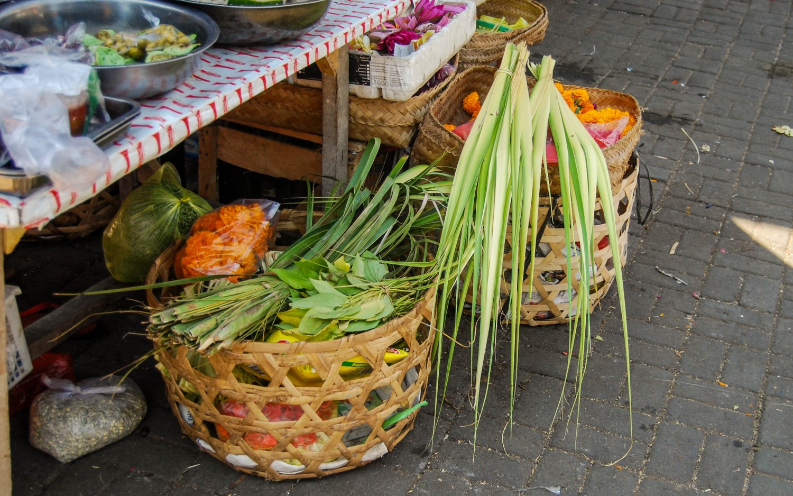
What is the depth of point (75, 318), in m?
2.18
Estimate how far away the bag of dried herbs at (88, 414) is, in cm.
208.6
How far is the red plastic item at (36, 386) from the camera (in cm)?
224.0
